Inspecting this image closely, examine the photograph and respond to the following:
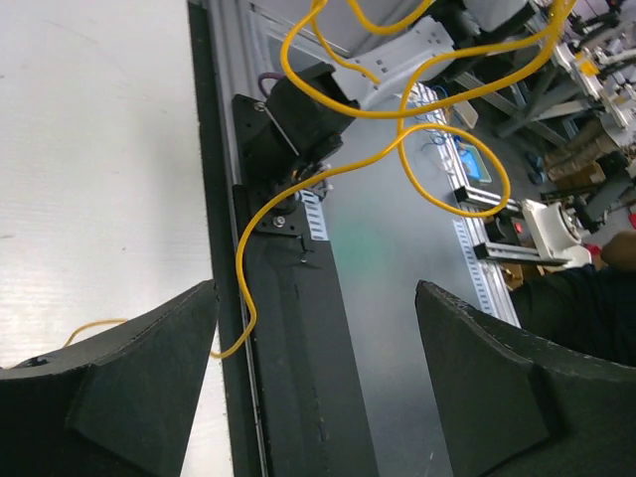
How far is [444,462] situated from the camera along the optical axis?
0.494 metres

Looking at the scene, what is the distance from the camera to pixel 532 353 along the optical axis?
0.079 m

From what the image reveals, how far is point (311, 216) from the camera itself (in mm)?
517

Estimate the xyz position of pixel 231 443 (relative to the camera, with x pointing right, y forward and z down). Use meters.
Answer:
(-0.080, 0.347, 0.178)

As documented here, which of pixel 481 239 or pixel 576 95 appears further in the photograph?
pixel 576 95

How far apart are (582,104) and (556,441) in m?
4.727

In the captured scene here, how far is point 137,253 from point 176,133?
154mm

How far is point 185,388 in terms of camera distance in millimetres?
114

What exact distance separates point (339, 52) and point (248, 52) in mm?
239

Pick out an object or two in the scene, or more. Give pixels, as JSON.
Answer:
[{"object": "cable", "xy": [397, 113]}]

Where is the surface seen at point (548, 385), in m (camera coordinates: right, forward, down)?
(0.038, 0.064, 0.023)

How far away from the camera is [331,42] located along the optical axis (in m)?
0.725

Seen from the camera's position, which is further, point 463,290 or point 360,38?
point 360,38

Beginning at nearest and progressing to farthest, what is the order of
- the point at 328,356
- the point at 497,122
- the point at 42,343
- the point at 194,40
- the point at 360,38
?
1. the point at 42,343
2. the point at 328,356
3. the point at 194,40
4. the point at 360,38
5. the point at 497,122

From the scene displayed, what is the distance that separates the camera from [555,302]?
0.903 m

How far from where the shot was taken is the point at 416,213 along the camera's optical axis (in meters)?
0.689

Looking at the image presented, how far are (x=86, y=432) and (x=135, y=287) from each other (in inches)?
12.00

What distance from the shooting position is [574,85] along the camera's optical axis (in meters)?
3.335
